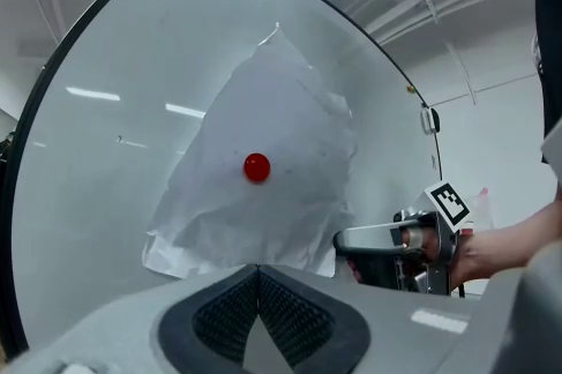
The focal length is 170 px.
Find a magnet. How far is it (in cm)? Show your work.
Position in the image: (255, 166)
Edges: (257, 154), (257, 182)
Apparent span = 182 - 154 = 28 px
Physical span: about 3.1 cm
Distance from the camera = focal length * physical span / apparent span = 170 * 3.1 / 28 = 18.8 cm
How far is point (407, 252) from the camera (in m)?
0.150
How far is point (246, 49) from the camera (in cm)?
20.4
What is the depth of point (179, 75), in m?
0.165
